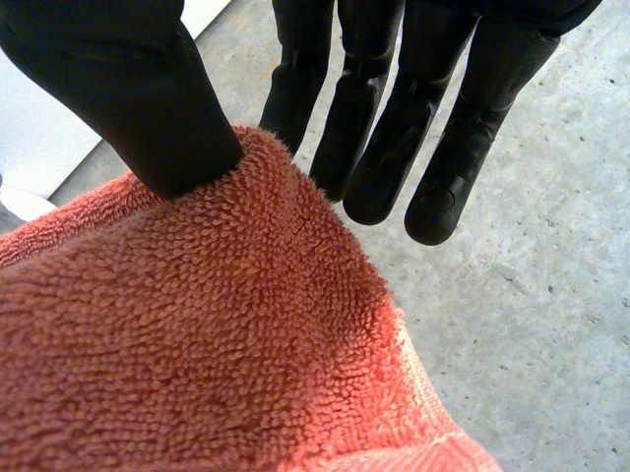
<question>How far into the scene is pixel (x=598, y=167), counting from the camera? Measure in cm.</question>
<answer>66.4</answer>
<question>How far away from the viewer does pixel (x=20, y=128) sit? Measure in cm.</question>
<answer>79.0</answer>
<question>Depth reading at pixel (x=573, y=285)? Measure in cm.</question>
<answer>63.6</answer>
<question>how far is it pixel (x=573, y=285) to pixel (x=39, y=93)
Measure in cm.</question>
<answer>105.6</answer>
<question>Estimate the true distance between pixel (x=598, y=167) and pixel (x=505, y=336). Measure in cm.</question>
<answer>33.5</answer>
